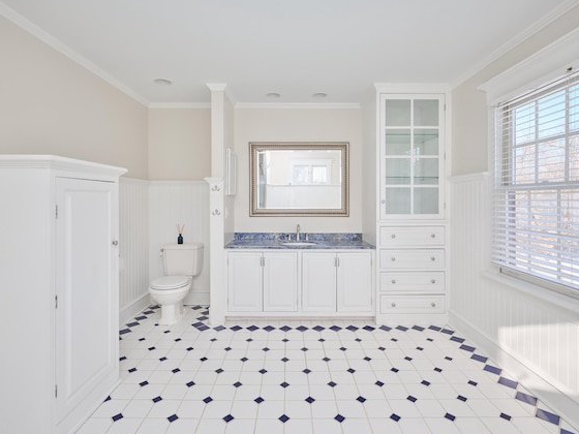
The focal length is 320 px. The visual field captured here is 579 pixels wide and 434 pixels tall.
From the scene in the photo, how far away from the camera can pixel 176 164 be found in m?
4.04

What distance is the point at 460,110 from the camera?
3198 millimetres

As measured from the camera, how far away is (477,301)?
2863mm

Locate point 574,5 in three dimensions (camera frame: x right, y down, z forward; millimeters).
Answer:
(1714, -1270, 1947)

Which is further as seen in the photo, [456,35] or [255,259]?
[255,259]

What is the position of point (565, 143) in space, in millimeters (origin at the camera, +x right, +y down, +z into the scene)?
(1718, -459, 1992)

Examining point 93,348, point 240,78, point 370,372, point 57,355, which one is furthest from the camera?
point 240,78

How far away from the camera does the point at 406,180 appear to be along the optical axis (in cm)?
342

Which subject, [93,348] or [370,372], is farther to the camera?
[370,372]

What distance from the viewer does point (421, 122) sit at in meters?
3.41

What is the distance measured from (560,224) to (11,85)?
364cm

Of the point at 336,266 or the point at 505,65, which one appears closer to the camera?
the point at 505,65

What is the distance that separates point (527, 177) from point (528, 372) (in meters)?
1.39

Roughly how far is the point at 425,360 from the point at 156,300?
2591mm

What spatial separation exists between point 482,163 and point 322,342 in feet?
7.11

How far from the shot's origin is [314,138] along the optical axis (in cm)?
401

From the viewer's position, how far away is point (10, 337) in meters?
1.58

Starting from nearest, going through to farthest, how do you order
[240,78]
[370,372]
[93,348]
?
[93,348], [370,372], [240,78]

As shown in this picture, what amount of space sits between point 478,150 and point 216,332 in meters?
3.03

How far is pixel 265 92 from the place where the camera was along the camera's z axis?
3.57m

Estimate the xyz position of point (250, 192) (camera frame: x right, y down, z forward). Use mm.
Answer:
(-485, -300, 4006)

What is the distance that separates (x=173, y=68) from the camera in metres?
2.99

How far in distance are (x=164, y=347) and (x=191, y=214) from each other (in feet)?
5.45
